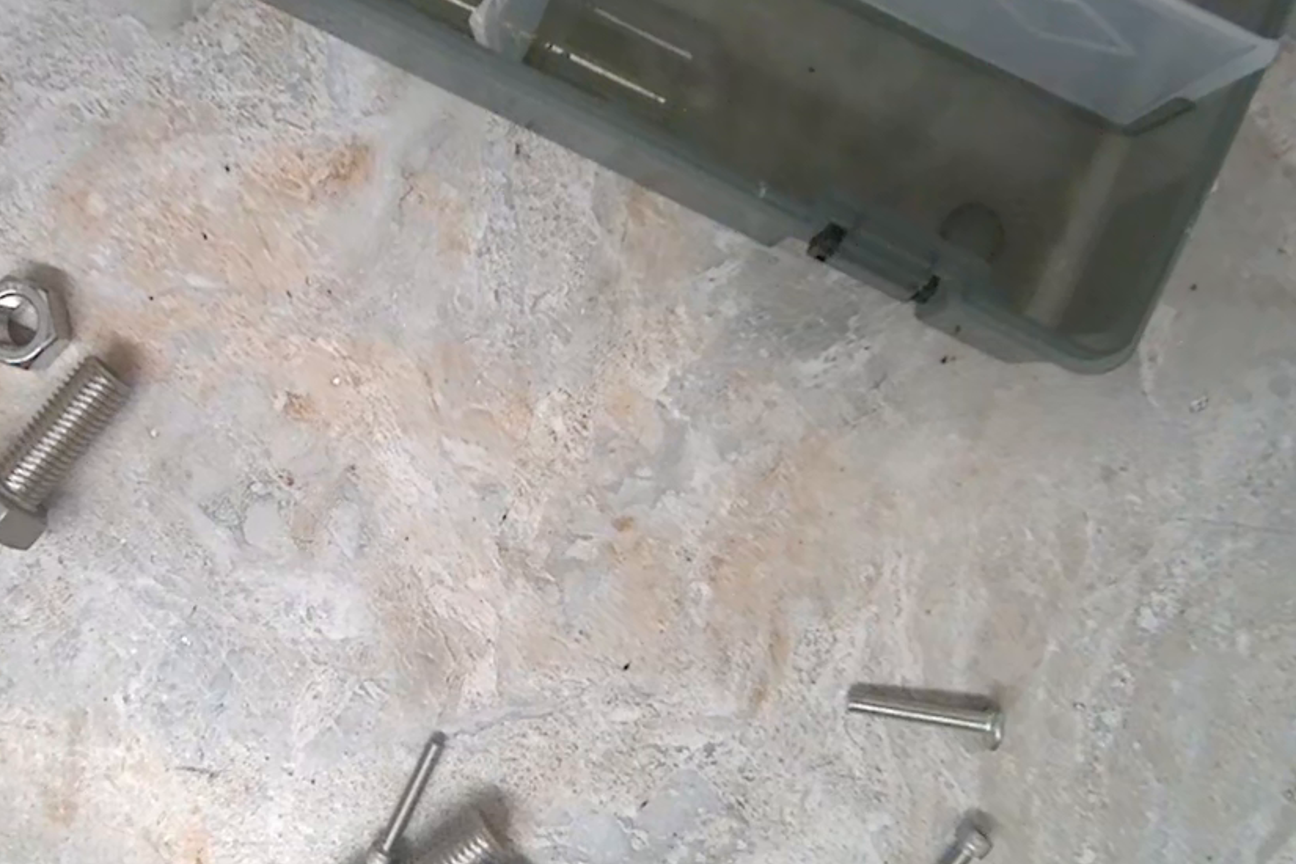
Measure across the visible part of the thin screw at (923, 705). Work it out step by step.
Physical size ≈ 3.8 cm
Endpoints: (850, 687), (1002, 725)
Size in the image = sqrt((1002 - 850)^2 + (725 - 687)^2) = 157 px
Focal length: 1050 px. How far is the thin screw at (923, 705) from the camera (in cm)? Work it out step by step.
Depth = focal length * physical size / size in the image = 1050 * 3.8 / 157 = 25.4 cm
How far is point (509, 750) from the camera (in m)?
0.284
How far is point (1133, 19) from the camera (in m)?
0.221
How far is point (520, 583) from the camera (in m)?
0.283
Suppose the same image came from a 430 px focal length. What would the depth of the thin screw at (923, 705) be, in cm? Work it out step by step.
Depth = focal length * physical size / size in the image = 430 * 3.8 / 157 = 10.4 cm
